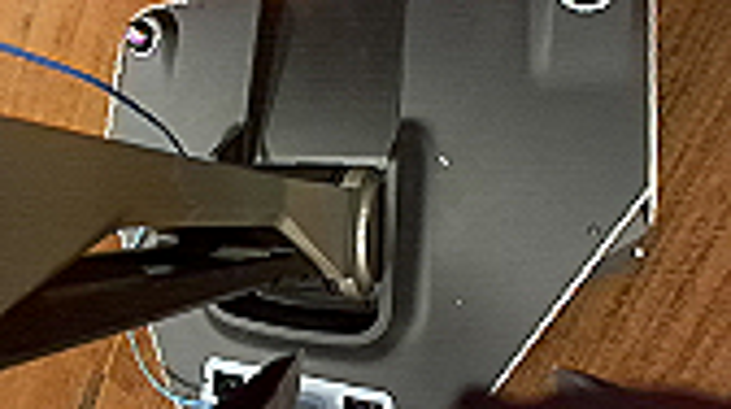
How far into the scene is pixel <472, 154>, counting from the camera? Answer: Approximately 38.6 cm.
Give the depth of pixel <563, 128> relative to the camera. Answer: Approximately 36.6 cm.
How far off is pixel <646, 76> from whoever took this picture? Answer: Approximately 34.7 cm.
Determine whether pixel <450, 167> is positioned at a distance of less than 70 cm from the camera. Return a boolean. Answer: True
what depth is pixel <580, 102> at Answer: Approximately 36.3 cm.
